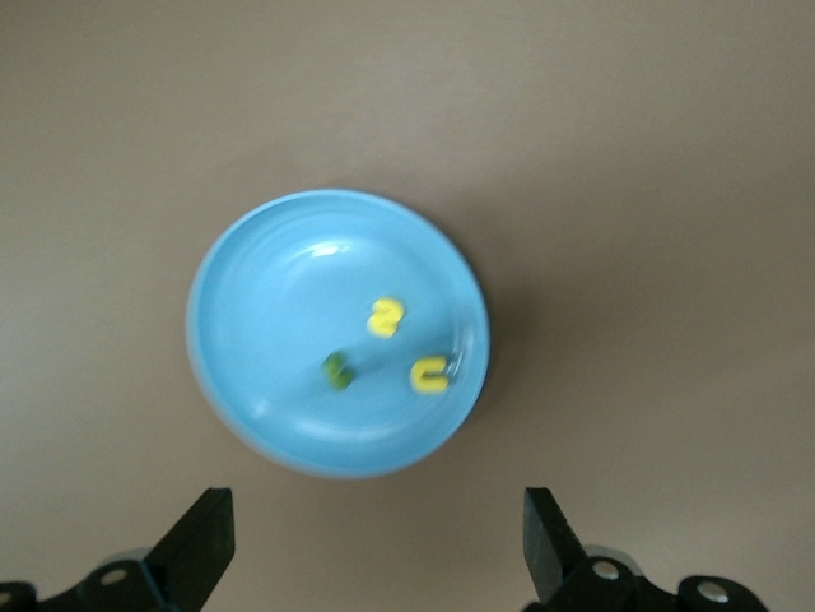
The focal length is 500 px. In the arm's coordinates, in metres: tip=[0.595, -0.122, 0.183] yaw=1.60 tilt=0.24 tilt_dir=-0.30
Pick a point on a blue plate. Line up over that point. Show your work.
Blue plate: at (287, 290)
Spot straight below the gripper: (415, 321)
Error right in the picture ≈ -0.087 m
Error up in the picture ≈ 0.023 m
Picture right, in the arm's axes = (cos(yaw), sin(yaw)) = (cos(1.60), sin(1.60)) = (-0.029, 1.000)
Picture up, in the arm's axes = (-sin(yaw), cos(yaw)) = (-1.000, -0.029)
Move = error right * picture right + error up * picture up = -0.087 * (-0.029, 1.000) + 0.023 * (-1.000, -0.029) = (-0.020, -0.088) m
New position = tip + move = (0.595, -0.122) + (-0.020, -0.088) = (0.575, -0.210) m
Distance to move = sqrt((-0.020)^2 + (-0.088)^2) = 0.090 m
Lined up already (within 0.02 m)? 0.090 >= 0.02, so no
